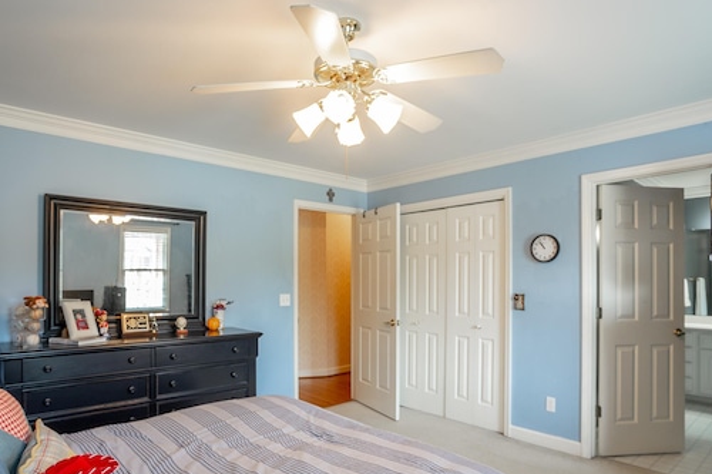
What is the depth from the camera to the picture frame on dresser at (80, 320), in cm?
299.8
